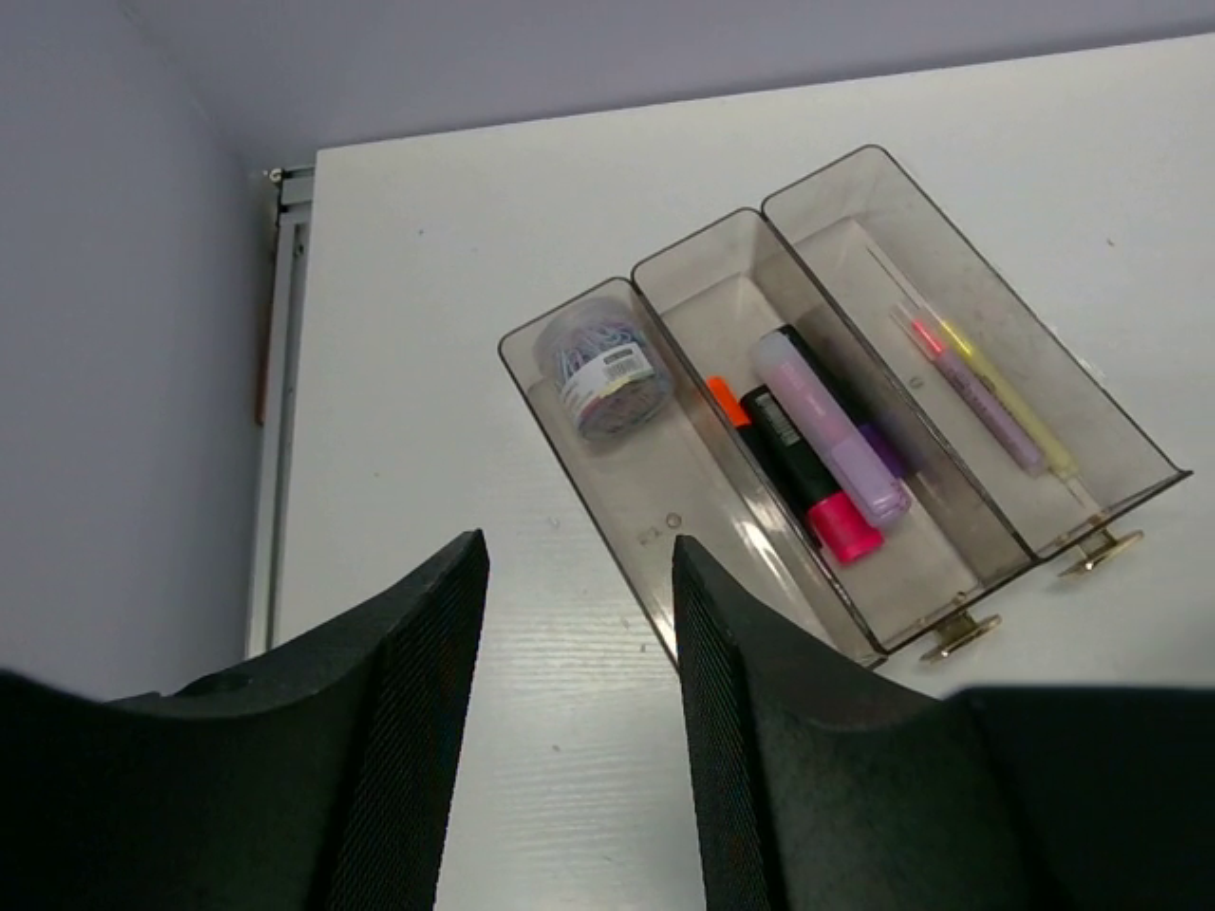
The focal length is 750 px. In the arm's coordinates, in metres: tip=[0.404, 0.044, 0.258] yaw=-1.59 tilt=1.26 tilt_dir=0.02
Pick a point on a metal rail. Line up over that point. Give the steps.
Metal rail: pixel (281, 342)
Where the gripper would land: (648, 671)
Offset right in the picture ~ -0.236 m
Offset up in the picture ~ 0.205 m
Picture right, in the arm's axes = (cos(yaw), sin(yaw)) = (cos(-1.59), sin(-1.59)) = (-0.019, -1.000)
Picture up, in the arm's axes = (-sin(yaw), cos(yaw)) = (1.000, -0.019)
Move = offset right * picture right + offset up * picture up = -0.236 * (-0.019, -1.000) + 0.205 * (1.000, -0.019) = (0.209, 0.232) m
New position = tip + move = (0.404, 0.044) + (0.209, 0.232) = (0.613, 0.276) m
Length of the move = sqrt(0.209**2 + 0.232**2) = 0.312 m
Already lined up (within 0.02 m)? 0.312 >= 0.02, so no
